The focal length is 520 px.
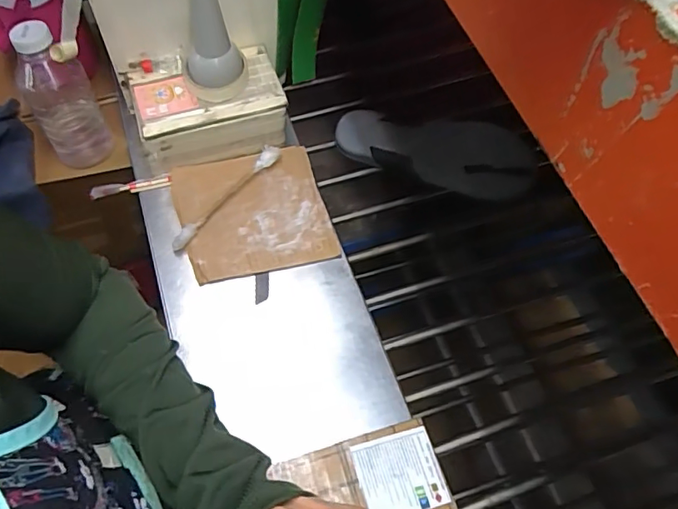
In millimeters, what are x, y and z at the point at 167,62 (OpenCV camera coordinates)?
(-234, -262, 666)

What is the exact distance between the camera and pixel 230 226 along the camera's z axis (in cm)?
66.4

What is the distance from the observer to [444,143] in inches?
30.08

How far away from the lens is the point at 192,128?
0.644 metres

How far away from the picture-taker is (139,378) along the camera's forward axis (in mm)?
323

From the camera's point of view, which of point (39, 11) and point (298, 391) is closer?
point (298, 391)

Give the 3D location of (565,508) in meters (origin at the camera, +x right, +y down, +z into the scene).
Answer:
(0.355, 0.403, 0.899)

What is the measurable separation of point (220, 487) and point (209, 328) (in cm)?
36.9

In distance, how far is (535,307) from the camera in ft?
3.253

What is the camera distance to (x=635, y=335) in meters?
0.990

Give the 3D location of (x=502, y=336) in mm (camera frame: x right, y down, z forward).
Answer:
(297, 148, 1008)

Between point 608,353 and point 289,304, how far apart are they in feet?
2.151

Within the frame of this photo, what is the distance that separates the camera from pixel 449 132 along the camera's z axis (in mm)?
766

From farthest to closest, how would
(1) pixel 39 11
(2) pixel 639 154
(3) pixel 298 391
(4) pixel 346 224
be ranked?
(4) pixel 346 224 → (1) pixel 39 11 → (3) pixel 298 391 → (2) pixel 639 154

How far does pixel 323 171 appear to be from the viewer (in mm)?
914

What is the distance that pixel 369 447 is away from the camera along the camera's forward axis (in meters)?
0.577

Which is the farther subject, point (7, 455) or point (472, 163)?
point (472, 163)

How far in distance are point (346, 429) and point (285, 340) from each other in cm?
12.4

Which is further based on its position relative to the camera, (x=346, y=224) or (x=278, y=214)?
(x=346, y=224)

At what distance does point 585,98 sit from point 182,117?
501mm

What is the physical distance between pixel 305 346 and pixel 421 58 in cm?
56.4

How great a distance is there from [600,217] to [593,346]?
80.6 centimetres

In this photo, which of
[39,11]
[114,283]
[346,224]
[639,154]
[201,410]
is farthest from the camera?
[346,224]
